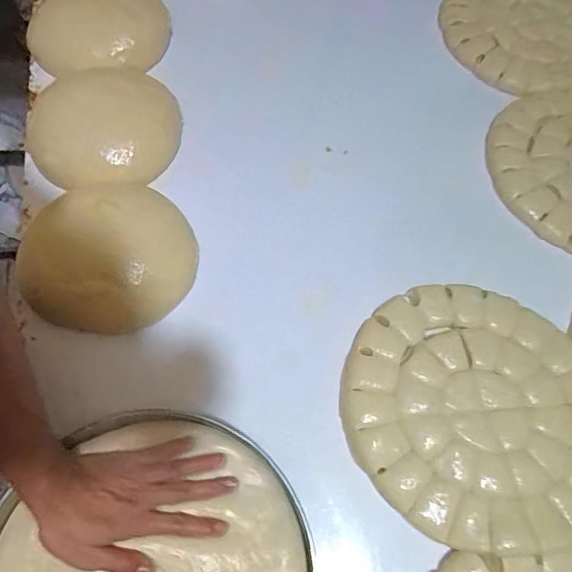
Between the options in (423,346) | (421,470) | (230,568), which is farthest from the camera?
(423,346)

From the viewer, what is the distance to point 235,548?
478mm

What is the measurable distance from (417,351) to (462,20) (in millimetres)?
561

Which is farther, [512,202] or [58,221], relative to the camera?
[512,202]

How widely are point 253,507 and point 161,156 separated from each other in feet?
1.538

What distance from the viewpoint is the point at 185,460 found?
0.509 meters

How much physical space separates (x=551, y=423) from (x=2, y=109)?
1.447 m

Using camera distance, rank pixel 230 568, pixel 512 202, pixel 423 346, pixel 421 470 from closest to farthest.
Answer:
1. pixel 230 568
2. pixel 421 470
3. pixel 423 346
4. pixel 512 202

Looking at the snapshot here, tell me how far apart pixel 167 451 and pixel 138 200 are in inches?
12.35

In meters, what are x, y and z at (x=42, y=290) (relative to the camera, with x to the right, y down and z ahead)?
(-0.290, 0.006, 0.576)

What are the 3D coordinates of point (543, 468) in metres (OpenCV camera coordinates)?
(0.278, 0.198, 0.515)

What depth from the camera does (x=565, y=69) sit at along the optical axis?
0.719 metres

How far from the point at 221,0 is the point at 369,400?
2.383 feet

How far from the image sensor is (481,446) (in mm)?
523

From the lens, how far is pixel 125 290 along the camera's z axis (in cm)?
56.4

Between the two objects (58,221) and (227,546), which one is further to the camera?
(58,221)

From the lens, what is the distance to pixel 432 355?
56.8 centimetres

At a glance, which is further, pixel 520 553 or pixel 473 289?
pixel 473 289

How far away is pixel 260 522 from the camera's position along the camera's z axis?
491 millimetres

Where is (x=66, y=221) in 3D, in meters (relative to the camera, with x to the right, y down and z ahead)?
(-0.269, -0.078, 0.594)

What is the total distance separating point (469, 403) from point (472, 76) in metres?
0.508

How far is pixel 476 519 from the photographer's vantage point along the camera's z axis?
49.2cm

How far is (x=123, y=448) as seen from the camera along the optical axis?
515mm
